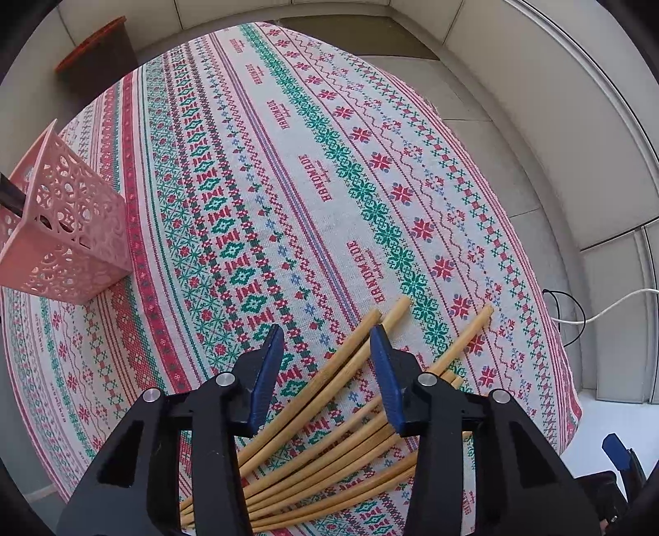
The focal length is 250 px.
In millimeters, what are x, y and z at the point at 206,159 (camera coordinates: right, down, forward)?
(-91, -82, 161)

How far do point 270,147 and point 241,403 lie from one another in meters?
0.164

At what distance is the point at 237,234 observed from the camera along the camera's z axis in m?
0.151

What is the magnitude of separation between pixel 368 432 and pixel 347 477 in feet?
0.130

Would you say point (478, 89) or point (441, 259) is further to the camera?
point (478, 89)

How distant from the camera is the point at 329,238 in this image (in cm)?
15.5

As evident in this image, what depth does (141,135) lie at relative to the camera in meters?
0.161

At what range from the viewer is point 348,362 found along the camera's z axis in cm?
13.7

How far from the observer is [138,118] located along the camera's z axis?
16.2 centimetres

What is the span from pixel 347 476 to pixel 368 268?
0.134 metres

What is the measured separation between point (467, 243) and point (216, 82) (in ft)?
0.862

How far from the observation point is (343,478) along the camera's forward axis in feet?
0.390

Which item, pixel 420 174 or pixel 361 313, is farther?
pixel 420 174

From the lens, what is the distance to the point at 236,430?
0.063 meters

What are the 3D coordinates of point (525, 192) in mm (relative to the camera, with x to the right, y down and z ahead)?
(525, -208, 508)

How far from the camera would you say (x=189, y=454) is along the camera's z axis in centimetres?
11.7

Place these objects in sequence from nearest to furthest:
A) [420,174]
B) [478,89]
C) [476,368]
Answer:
1. [476,368]
2. [420,174]
3. [478,89]
